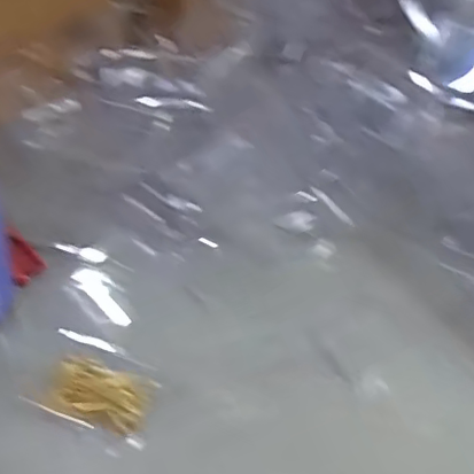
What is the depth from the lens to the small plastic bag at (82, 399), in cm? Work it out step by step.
Edge pixels: (29, 374), (145, 444)
Actual size across the view ≈ 9.8 cm
Size in the image = √((145 - 29)² + (444 - 374)²) = 135 px
Focal length ≈ 690 px
Depth = focal length × actual size / size in the image = 690 × 9.8 / 135 = 50.1 cm
